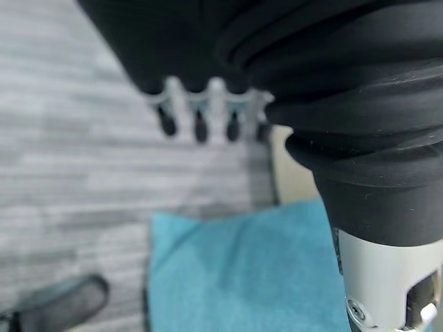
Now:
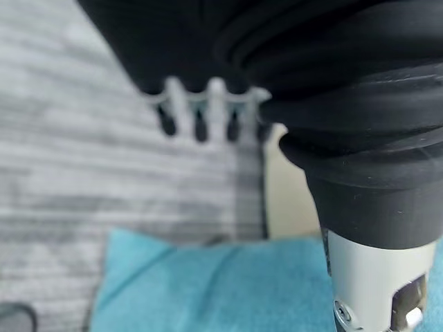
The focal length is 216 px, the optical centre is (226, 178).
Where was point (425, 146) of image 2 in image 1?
on the gripper
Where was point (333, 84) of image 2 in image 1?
on the gripper
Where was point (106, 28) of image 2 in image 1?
on the gripper
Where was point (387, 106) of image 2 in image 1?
on the gripper
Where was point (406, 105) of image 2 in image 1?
on the gripper
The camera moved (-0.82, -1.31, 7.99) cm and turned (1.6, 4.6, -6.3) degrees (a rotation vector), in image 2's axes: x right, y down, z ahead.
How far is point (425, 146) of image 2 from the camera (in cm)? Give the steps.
Match in image 1: it moves with the camera, so can't triangulate
Depth ~ 6.0 cm
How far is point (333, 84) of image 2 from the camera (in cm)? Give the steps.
Match in image 1: it moves with the camera, so can't triangulate
Depth ~ 5.9 cm
